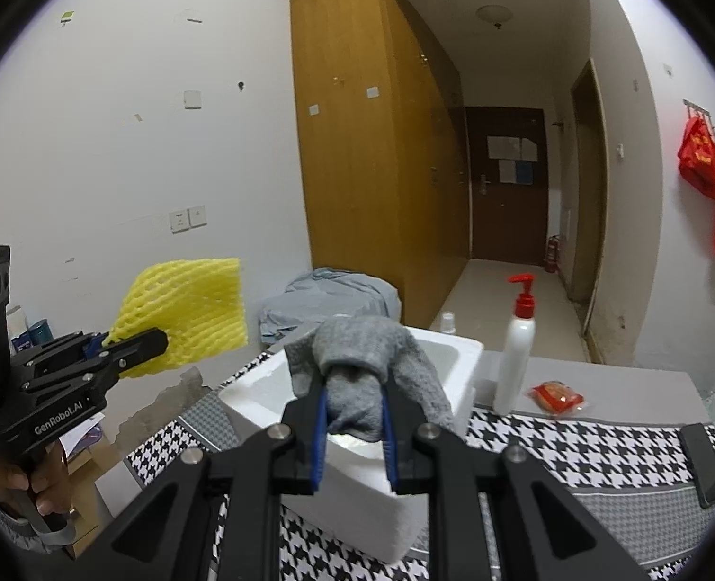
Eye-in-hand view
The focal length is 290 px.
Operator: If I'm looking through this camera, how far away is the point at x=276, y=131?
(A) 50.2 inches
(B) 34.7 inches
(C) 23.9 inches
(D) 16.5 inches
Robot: (A) 50.2 inches
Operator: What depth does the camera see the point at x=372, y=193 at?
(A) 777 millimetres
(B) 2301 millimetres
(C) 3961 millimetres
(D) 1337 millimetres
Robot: (D) 1337 millimetres
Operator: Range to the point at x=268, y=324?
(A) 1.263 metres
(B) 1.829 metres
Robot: (A) 1.263 metres
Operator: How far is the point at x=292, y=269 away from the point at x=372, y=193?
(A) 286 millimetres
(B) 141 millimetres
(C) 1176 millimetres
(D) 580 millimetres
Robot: (D) 580 millimetres
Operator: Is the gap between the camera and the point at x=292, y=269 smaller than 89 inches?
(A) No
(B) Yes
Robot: (B) Yes
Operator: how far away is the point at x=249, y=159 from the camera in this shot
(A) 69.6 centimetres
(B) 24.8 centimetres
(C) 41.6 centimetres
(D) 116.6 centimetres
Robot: (D) 116.6 centimetres
